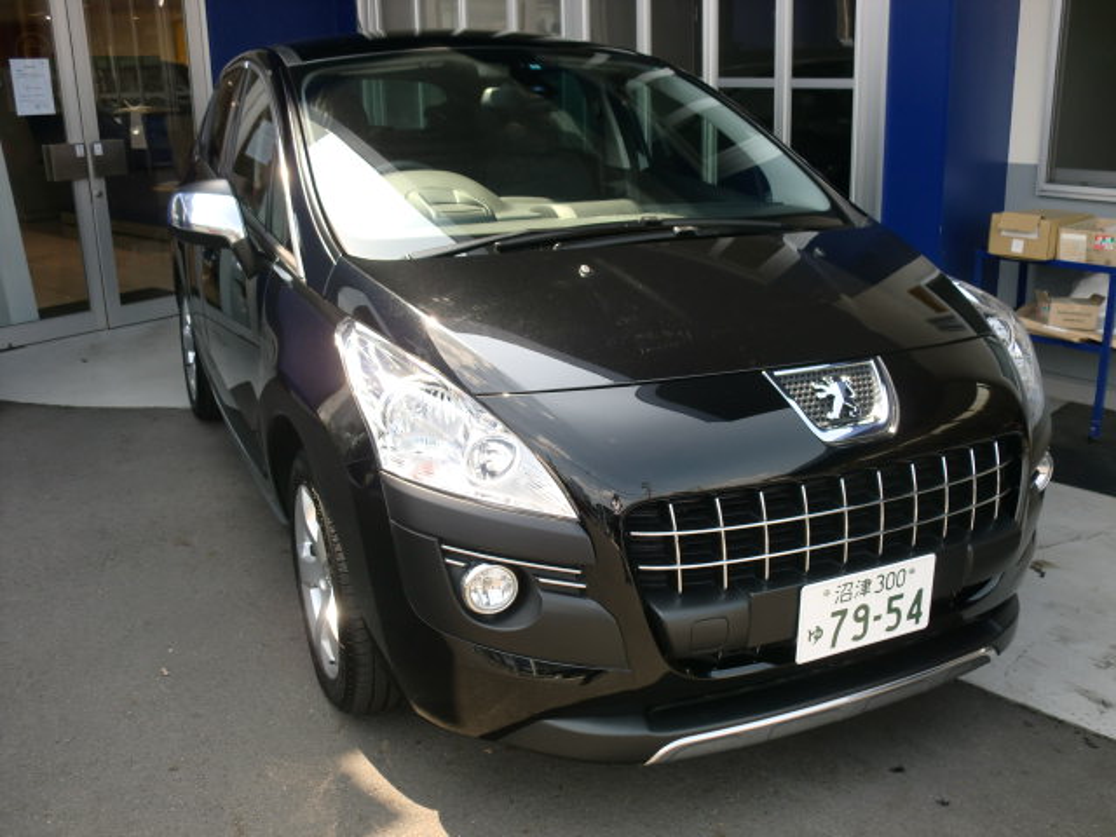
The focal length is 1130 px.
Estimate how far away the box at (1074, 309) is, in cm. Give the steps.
Edges: (1033, 310), (1104, 313)
Actual size ≈ 29.1 cm
Size in pixels = sqrt((1104 - 1033)^2 + (313 - 310)^2) = 71 px
Depth = focal length * actual size / size in pixels = 1130 * 29.1 / 71 = 463.1 cm
